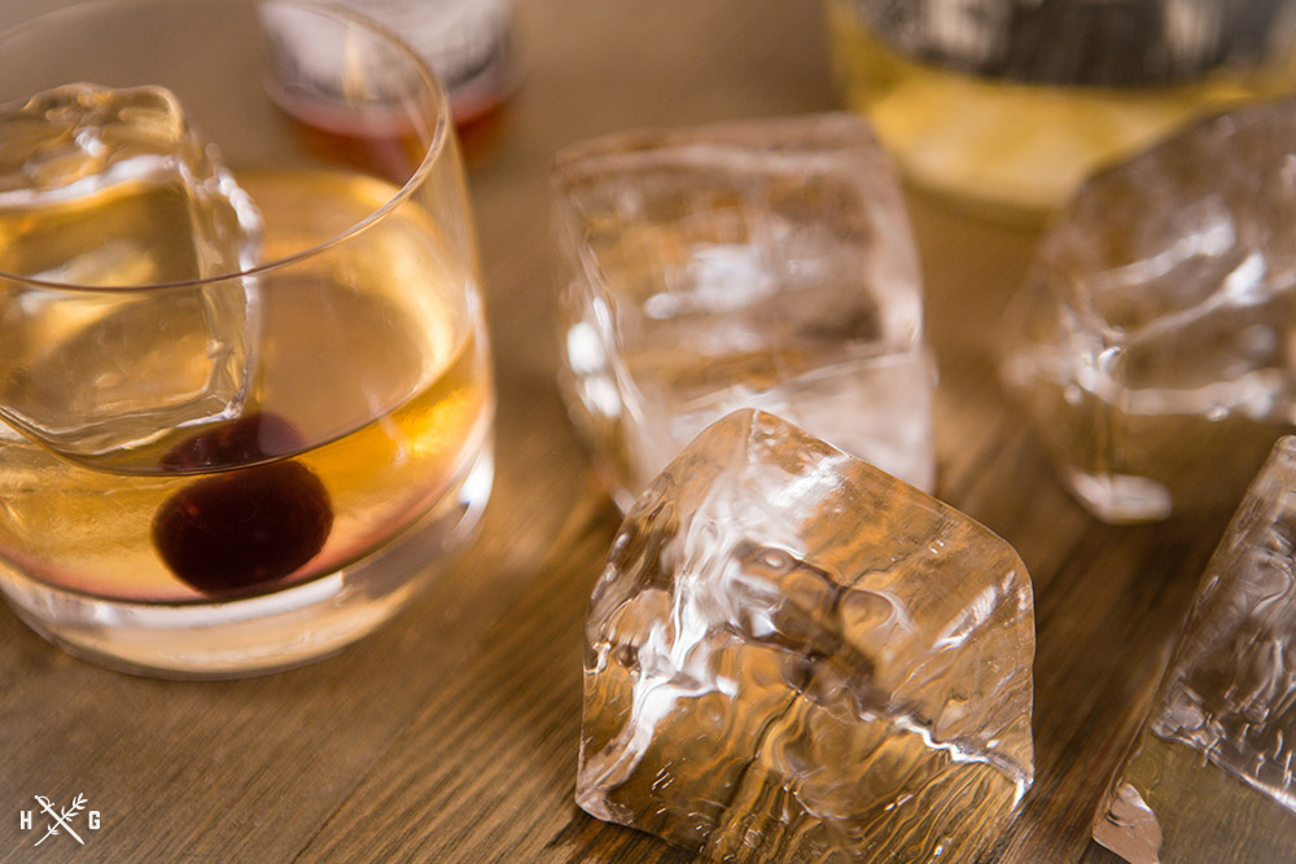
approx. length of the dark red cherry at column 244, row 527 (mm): 21
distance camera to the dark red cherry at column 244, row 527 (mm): 240
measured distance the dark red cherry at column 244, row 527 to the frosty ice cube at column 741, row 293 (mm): 78
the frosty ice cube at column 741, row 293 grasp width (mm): 51
